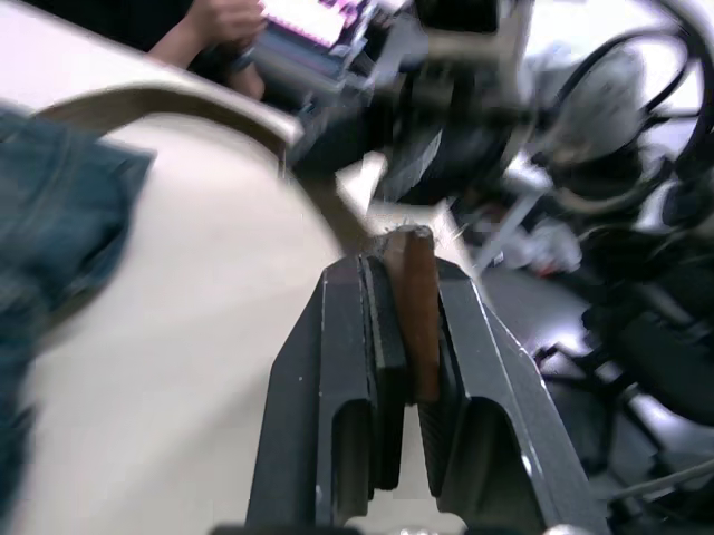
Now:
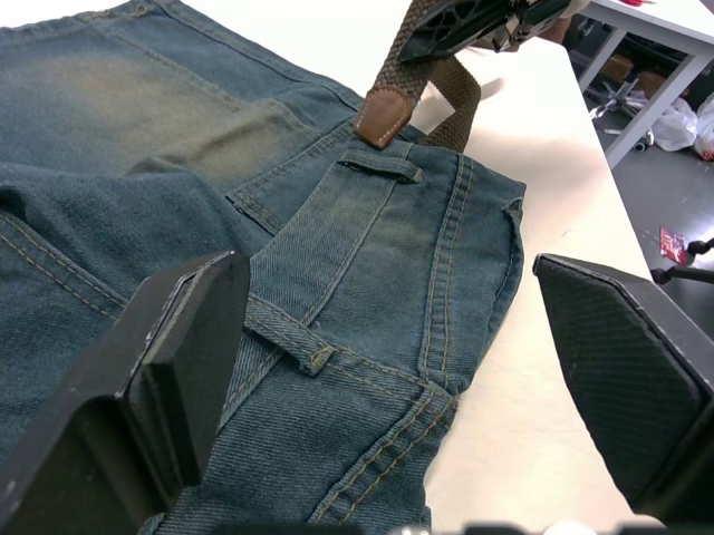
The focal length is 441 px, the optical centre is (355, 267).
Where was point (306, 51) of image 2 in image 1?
[180, 156]
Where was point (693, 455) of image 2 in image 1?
on the gripper
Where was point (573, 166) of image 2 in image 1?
hidden
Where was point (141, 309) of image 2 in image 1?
on the gripper
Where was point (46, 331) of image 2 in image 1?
out of view
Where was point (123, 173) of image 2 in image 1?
out of view
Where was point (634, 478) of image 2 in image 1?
on the gripper
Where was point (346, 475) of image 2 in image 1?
out of view
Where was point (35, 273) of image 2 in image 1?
out of view
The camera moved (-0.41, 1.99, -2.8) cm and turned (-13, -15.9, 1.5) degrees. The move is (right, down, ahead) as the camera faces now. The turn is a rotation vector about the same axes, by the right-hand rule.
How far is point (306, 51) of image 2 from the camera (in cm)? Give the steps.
In image 1: (180, 156)
Lens distortion: small
Without the rotation = (180, 156) rotated by (13, 15.9, -1.5) degrees = (298, 56)
Shift in x = 298 - 306 = -8 px, too small to triangulate
Depth by eye: about 41.2 cm
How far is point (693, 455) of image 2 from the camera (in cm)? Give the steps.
In image 1: it moves with the camera, so can't triangulate
Depth by eye: about 6.0 cm
